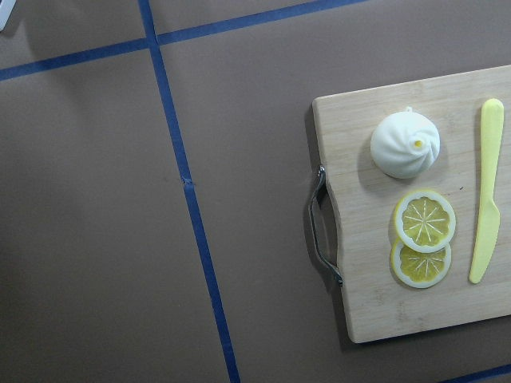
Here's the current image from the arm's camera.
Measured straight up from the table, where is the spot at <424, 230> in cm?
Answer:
1.6 centimetres
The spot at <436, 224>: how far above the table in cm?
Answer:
1.5 centimetres
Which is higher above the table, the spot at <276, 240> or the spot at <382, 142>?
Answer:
the spot at <382, 142>
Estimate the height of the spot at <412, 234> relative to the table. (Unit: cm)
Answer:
1.7 centimetres
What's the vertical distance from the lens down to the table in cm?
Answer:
35.3 centimetres
